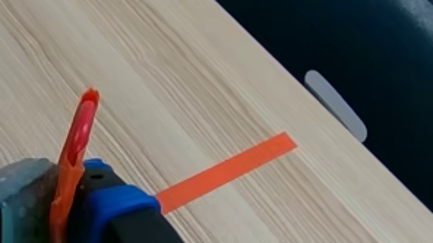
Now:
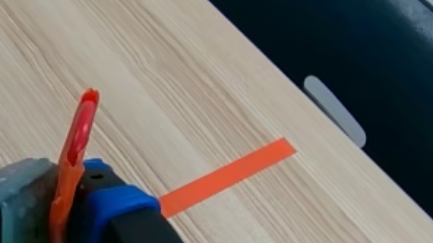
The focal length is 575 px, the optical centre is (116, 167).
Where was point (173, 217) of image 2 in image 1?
[173, 212]
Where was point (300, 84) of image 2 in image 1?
[301, 78]
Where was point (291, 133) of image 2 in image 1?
[292, 128]
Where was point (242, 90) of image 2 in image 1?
[242, 84]
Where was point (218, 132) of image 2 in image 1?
[219, 127]
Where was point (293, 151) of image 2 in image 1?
[294, 145]
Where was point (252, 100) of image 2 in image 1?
[253, 94]
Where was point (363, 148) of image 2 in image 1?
[364, 143]
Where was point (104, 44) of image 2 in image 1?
[104, 39]
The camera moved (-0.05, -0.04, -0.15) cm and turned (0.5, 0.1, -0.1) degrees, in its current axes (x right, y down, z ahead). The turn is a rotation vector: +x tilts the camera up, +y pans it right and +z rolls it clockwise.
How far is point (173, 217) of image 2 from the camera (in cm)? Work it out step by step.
In image 1: (173, 212)
Lens distortion: small
Corrected for the turn = (173, 212) rotated by (-0.5, -0.1, 0.1) degrees = (172, 217)
Parallax in x = 172 - 173 = -1 px, too small to triangulate
Depth by eye ≈ 47.2 cm
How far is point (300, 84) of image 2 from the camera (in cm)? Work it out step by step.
In image 1: (301, 78)
Lens distortion: small
Corrected for the turn = (301, 78) rotated by (-0.5, -0.1, 0.1) degrees = (300, 84)
Parallax in x = 300 - 300 = 0 px, too small to triangulate
Depth by eye ≈ 68.6 cm
